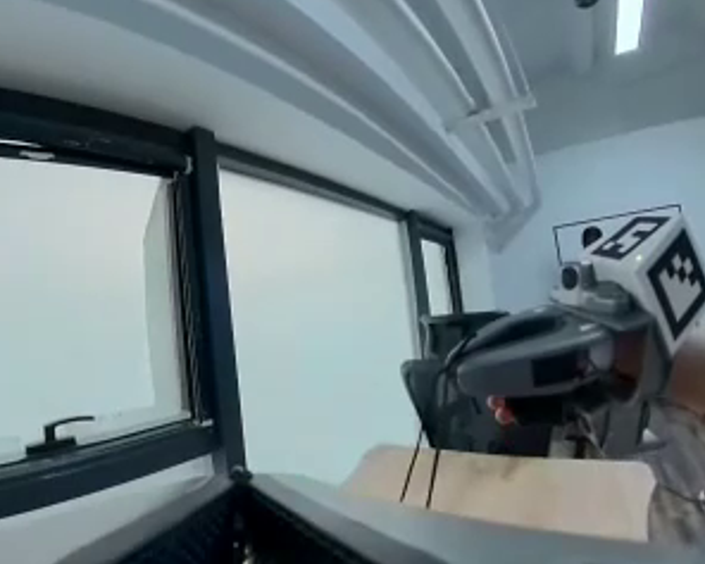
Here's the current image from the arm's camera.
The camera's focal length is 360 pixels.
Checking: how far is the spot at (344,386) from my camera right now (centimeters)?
approximately 157.9 centimeters
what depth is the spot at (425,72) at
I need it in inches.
approximately 49.3 inches
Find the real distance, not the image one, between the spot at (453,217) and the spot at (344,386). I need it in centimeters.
approximately 172.4 centimeters
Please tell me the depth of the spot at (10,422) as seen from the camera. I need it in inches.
approximately 19.7 inches
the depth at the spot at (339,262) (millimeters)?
approximately 1689 millimeters
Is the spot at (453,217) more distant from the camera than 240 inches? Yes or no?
no
